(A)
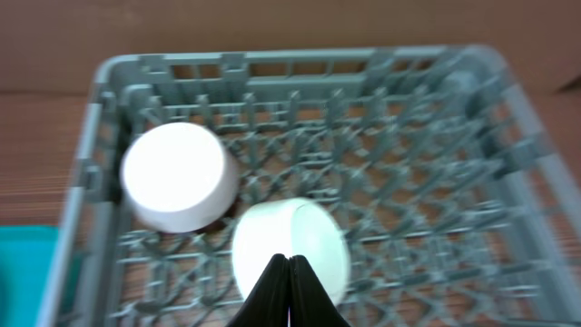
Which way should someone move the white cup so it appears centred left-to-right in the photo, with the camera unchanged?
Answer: Right.
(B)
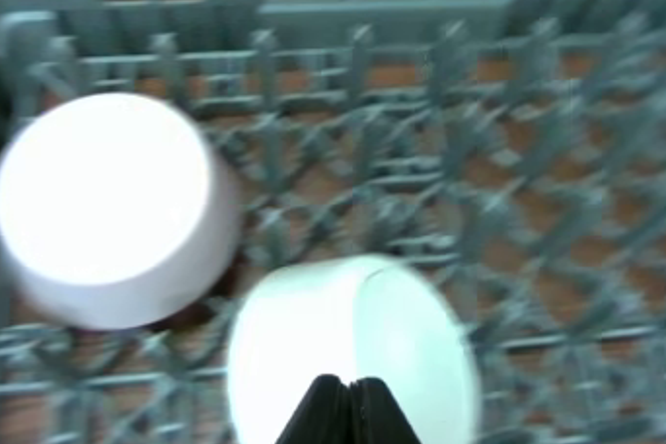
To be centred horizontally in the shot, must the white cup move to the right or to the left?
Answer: Right.
